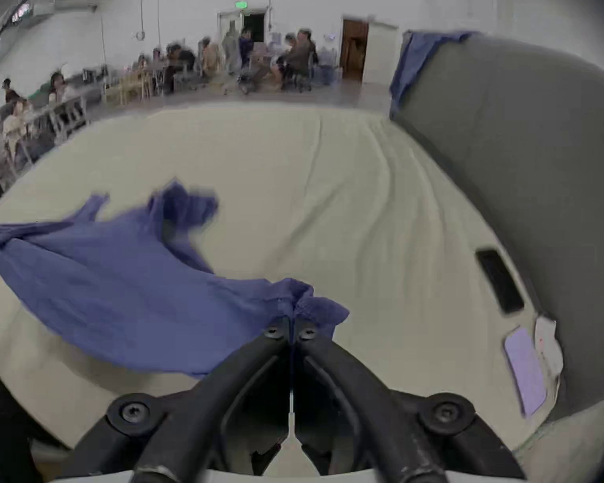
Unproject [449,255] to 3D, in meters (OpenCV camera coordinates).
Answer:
(0.299, 0.033, 0.398)

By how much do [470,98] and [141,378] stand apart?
95.7 centimetres

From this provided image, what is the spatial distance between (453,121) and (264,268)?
73.1cm

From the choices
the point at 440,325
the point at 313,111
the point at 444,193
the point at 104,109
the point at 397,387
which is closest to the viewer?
the point at 397,387

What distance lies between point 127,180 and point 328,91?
15.191ft

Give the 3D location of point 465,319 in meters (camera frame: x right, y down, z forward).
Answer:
(0.275, 0.136, 0.303)

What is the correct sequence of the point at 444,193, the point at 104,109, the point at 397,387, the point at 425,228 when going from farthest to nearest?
the point at 104,109, the point at 444,193, the point at 425,228, the point at 397,387

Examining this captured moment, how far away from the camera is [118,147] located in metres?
0.64

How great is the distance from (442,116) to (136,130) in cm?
126.9

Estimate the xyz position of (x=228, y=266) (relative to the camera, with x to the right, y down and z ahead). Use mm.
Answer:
(-117, 41, 347)

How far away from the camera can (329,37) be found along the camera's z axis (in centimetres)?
452.1

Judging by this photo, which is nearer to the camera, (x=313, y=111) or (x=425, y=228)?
(x=425, y=228)

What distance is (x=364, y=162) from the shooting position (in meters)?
0.63

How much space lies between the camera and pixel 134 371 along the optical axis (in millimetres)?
208

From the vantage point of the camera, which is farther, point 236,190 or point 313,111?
point 313,111

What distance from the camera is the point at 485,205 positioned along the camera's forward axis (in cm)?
47.3

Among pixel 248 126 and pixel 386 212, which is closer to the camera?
pixel 386 212

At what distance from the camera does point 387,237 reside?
0.42m

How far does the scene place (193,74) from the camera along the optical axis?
336.2 centimetres

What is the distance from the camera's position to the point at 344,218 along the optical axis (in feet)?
1.48

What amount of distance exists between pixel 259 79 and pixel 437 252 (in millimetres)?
4223

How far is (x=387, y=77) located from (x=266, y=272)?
24.860 ft

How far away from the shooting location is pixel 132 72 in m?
3.04
